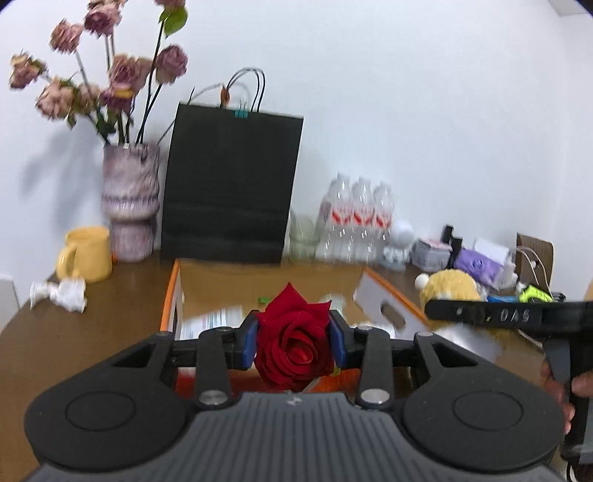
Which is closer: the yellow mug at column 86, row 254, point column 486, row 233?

the yellow mug at column 86, row 254

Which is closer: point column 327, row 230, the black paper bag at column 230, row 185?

the black paper bag at column 230, row 185

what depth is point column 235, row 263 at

56.7 centimetres

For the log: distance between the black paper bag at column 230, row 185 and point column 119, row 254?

27.9 centimetres

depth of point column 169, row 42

46.1 centimetres

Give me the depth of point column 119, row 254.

49.9 centimetres

